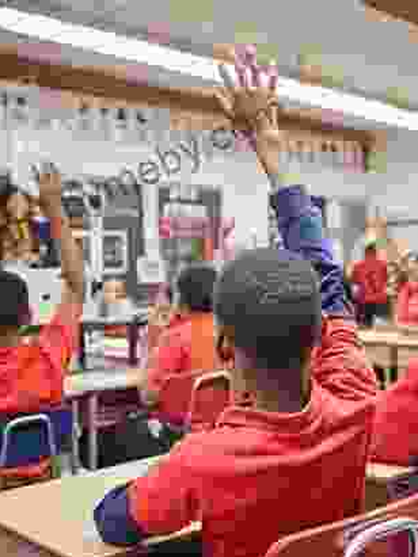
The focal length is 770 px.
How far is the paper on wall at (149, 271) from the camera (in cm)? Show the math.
Edge pixels: (149, 255), (149, 284)
Real size ≈ 24.4 cm
Size in the image = 284 − 255 = 29 px
Depth = focal length × real size ÷ size in the image = 770 × 24.4 ÷ 29 = 647.9 cm
